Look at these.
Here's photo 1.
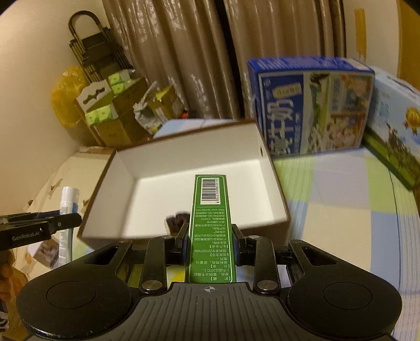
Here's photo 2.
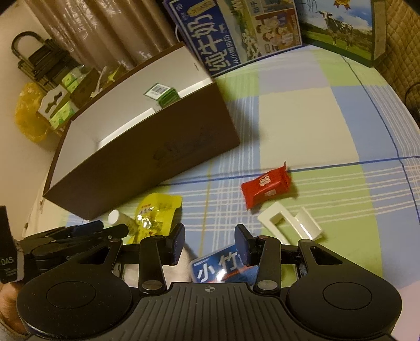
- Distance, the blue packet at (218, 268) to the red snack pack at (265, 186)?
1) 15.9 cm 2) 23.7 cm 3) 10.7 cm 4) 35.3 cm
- 3
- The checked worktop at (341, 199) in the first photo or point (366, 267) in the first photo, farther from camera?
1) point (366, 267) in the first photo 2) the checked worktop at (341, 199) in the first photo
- 2
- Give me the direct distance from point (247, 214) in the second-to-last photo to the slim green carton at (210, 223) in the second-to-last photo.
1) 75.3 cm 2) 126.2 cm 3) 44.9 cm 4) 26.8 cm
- 4
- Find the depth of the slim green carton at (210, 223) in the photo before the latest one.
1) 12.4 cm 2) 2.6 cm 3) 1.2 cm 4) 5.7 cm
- 1
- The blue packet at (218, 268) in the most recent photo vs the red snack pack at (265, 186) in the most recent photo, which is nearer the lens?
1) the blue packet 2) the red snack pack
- 1
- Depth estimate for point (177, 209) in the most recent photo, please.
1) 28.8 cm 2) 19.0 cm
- 1
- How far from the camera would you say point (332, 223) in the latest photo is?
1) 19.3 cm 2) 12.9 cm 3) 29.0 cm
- 1
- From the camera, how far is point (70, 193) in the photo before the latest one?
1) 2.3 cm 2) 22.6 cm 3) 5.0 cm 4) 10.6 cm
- 2
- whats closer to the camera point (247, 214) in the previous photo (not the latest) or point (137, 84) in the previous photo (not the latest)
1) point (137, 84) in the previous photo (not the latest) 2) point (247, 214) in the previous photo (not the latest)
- 2
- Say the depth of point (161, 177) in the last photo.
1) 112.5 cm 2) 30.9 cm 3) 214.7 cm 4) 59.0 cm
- 2
